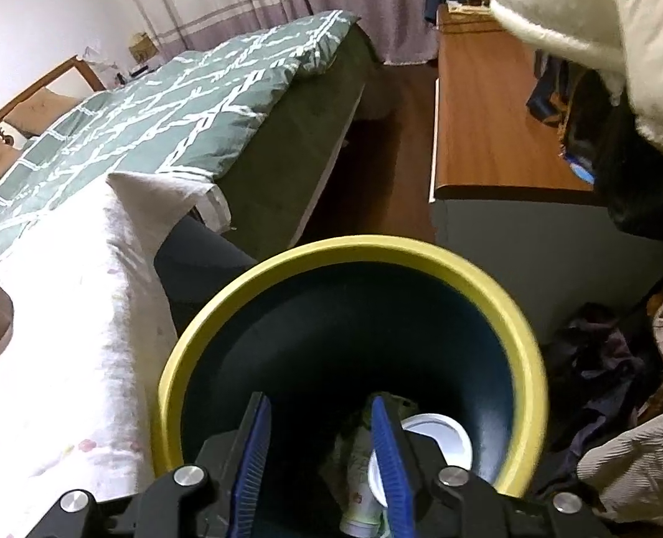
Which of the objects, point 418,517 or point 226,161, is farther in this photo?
point 226,161

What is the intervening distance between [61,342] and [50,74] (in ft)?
10.122

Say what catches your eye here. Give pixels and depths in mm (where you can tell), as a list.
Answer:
- yellow-rimmed dark bin [355, 420]: 395 mm
- wooden desk [491, 109]: 630 mm
- crumpled green-white packet [361, 494]: 353 mm
- white lid [438, 437]

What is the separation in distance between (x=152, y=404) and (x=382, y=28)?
2.837m

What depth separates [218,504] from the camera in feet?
0.218

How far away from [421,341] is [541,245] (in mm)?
337

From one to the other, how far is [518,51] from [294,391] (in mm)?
1048

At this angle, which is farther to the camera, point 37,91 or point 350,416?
point 37,91

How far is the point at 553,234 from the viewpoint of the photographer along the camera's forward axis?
1.599 ft

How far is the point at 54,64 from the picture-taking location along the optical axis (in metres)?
2.071

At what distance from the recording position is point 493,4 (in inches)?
11.51

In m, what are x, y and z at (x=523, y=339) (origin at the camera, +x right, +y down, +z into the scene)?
(0.107, 0.037, 0.191)

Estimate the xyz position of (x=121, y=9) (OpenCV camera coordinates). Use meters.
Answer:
(-1.832, -2.418, 2.468)

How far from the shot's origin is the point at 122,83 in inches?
107.11

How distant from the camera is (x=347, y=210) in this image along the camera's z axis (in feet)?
4.998

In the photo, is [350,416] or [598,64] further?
[350,416]

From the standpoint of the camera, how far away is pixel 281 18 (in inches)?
96.21

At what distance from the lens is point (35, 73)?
1.933m
